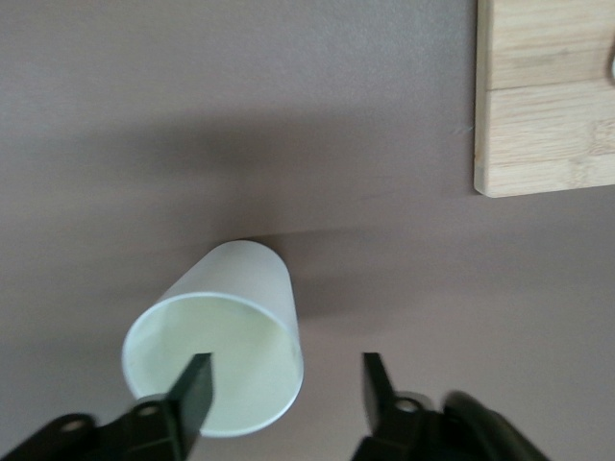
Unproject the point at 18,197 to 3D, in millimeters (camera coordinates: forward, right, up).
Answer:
(213, -168, 20)

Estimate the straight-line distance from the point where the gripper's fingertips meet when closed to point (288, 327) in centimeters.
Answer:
2.3

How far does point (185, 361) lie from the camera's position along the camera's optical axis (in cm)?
19.1

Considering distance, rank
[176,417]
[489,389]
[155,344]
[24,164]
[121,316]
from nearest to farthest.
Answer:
1. [176,417]
2. [155,344]
3. [24,164]
4. [121,316]
5. [489,389]

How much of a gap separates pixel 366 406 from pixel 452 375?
0.479 ft

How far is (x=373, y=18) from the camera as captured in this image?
0.603ft

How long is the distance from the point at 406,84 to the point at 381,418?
160 millimetres

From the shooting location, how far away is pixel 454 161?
208 mm

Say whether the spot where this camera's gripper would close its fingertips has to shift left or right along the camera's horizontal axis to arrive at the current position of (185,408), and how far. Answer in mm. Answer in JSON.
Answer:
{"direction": "left", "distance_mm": 31}

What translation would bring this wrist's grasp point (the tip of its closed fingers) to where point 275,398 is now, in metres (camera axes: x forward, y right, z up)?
(0.007, -0.005, -0.017)

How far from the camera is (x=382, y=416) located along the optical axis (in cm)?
10.8

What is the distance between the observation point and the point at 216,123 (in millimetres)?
200

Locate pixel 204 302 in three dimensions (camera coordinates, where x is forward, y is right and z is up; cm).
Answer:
(21.5, -6.1, -4.0)

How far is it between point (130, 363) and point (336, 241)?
125 mm

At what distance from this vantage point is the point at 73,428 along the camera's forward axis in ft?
0.332

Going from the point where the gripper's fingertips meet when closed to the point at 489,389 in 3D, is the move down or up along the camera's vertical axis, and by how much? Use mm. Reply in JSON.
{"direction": "down", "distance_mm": 52}

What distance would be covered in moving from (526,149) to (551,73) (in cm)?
3.7

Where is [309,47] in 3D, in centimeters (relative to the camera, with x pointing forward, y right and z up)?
(18.8, 0.0, 9.4)

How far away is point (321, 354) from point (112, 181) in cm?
16.9

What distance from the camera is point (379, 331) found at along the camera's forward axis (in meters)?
0.245

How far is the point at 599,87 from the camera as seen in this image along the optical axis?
0.604 ft

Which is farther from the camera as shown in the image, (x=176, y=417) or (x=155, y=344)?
(x=155, y=344)

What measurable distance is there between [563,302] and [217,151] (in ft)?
0.772

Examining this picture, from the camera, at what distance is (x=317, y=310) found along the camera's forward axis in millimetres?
239

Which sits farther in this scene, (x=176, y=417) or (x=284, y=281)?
(x=284, y=281)

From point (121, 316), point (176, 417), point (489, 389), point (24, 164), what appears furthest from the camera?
point (489, 389)
